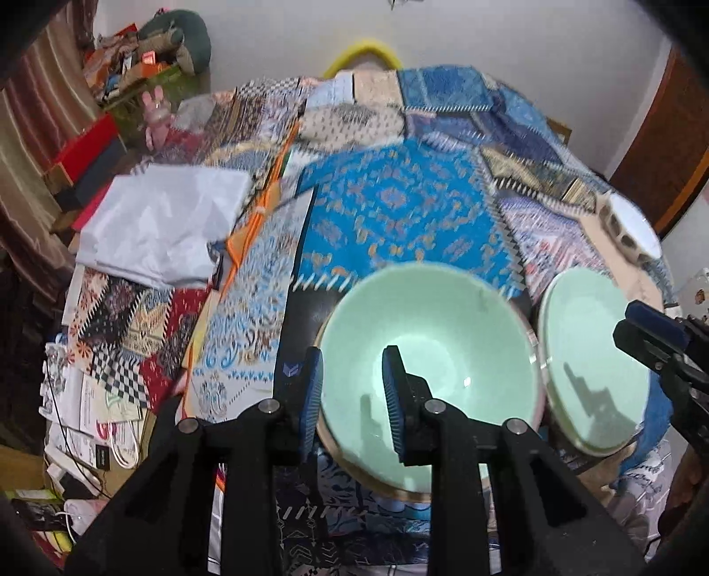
foreground pick, the spot at pixel column 235, row 412 vs the spot at pixel column 400, row 114 = The spot at pixel column 235, row 412
foreground pick, the spot at pixel column 487, row 445 vs the spot at pixel column 197, row 263 = The spot at pixel column 487, row 445
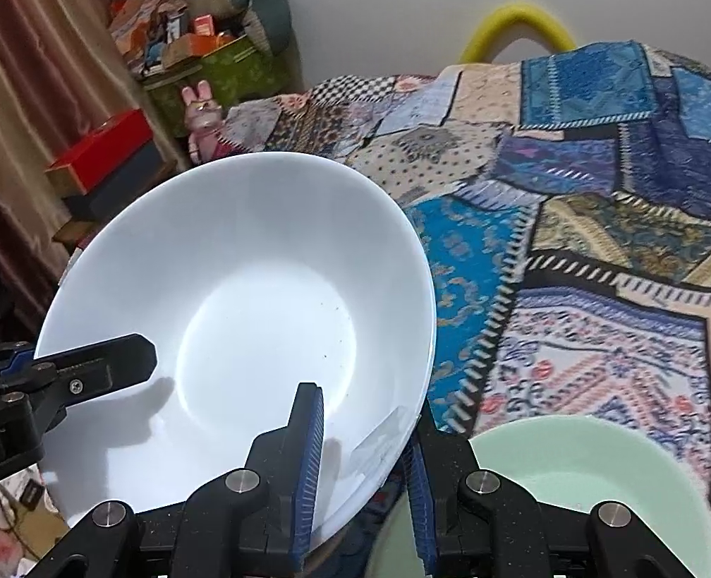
foreground pick, the spot at pixel column 261, row 5 vs the spot at pixel column 480, row 435 = The spot at pixel column 480, row 435
foreground pick, the spot at pixel column 681, row 27 vs the spot at pixel column 290, row 59 = The spot at pixel column 681, row 27
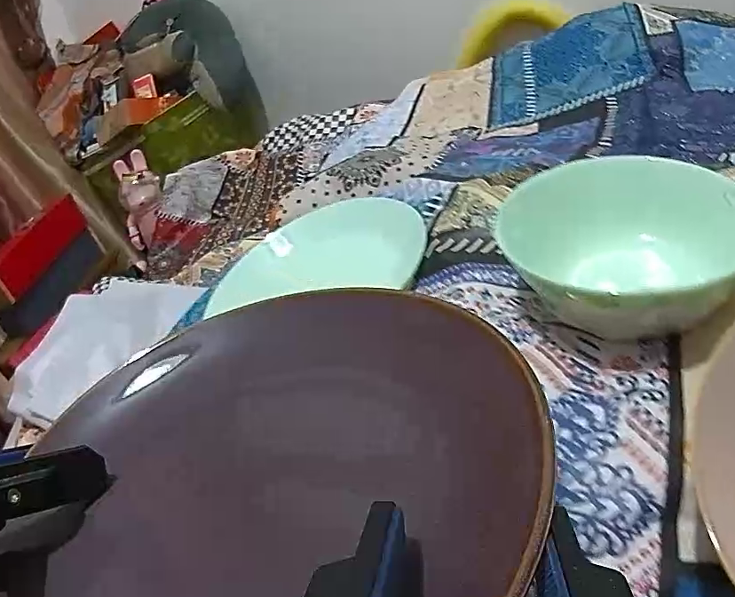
foreground pick, the spot at pixel column 14, row 441 vs the spot at pixel column 470, row 449 = The spot at pixel column 470, row 449
foreground pick, the spot at pixel column 67, row 368 vs the spot at pixel column 191, row 201 = The spot at pixel column 67, row 368
